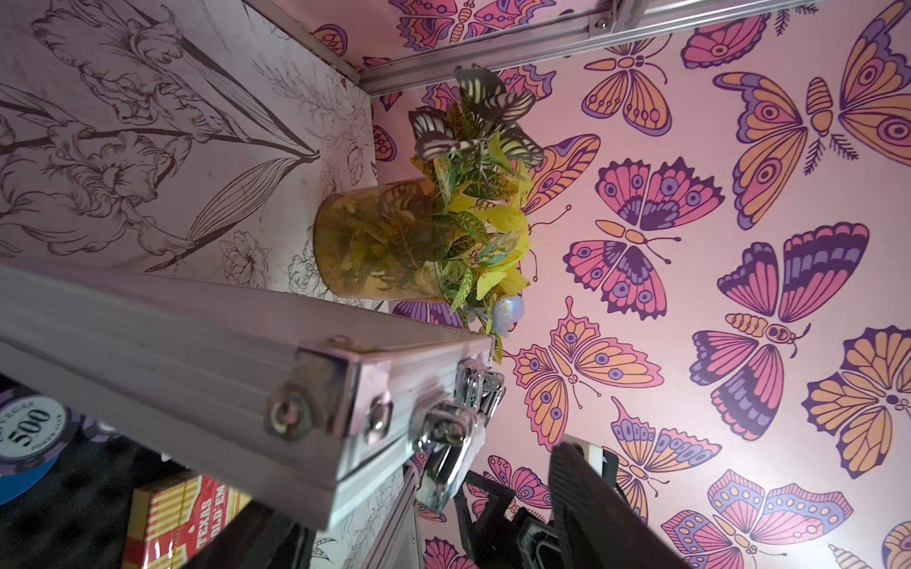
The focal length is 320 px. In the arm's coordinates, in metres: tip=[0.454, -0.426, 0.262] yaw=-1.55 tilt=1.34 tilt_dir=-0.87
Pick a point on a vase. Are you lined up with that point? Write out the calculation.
Vase: at (375, 235)
Where the gripper would land if it went straight down: left of the image
Error right in the image ~ 0.225 m
Error up in the image ~ 0.149 m
Image right, in the arm's axes = (cos(yaw), sin(yaw)) = (cos(-1.55), sin(-1.55)) = (0.021, -1.000)
Image up, in the arm's axes = (-sin(yaw), cos(yaw)) = (1.000, 0.021)
Move = error right * image right + error up * image up = 0.225 * (0.021, -1.000) + 0.149 * (1.000, 0.021) = (0.154, -0.222) m
Target = tip + move = (0.454, -0.426) + (0.154, -0.222) = (0.608, -0.648) m
Length of the move = sqrt(0.154**2 + (-0.222)**2) = 0.270 m
Lined up (within 0.02 m)? 0.270 >= 0.02, so no
